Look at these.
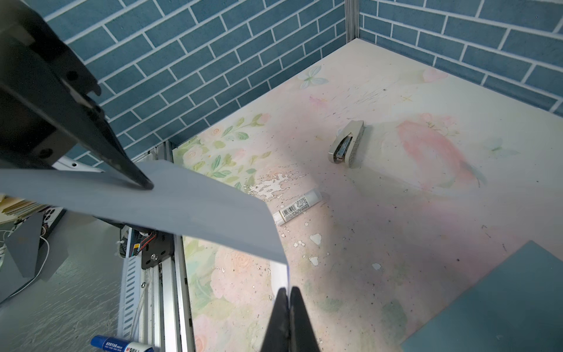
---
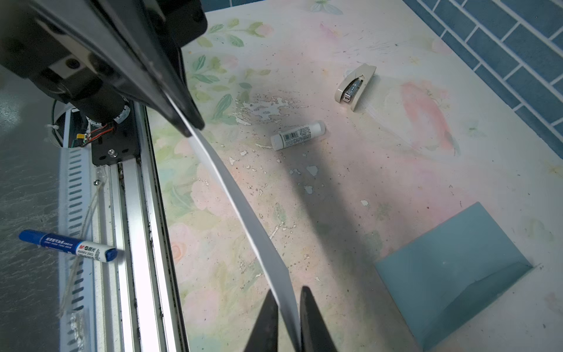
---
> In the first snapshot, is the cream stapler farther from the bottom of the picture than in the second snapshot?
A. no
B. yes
A. no
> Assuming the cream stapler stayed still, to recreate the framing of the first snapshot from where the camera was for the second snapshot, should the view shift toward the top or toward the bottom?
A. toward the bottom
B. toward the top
B. toward the top
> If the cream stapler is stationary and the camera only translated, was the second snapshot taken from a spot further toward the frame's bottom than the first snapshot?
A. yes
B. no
A. yes
